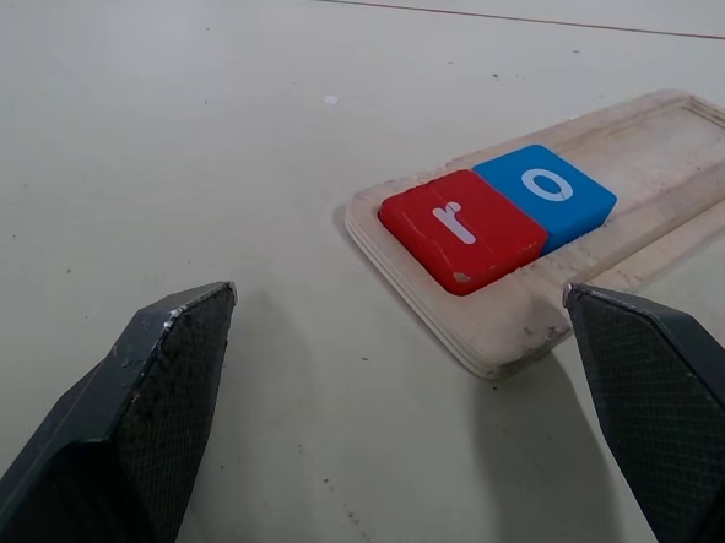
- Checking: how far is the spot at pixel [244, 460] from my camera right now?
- 0.09 meters.
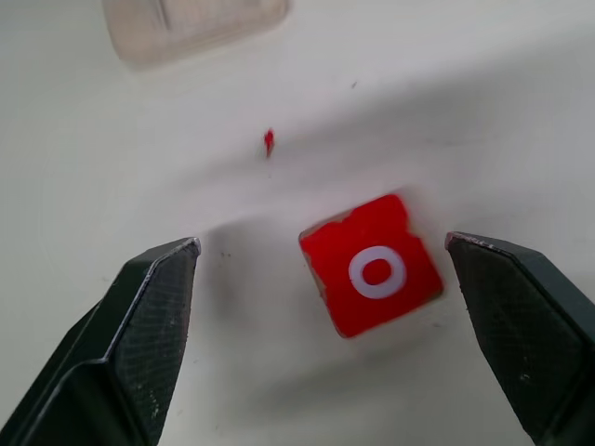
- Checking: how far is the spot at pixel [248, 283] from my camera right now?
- 0.10 meters.
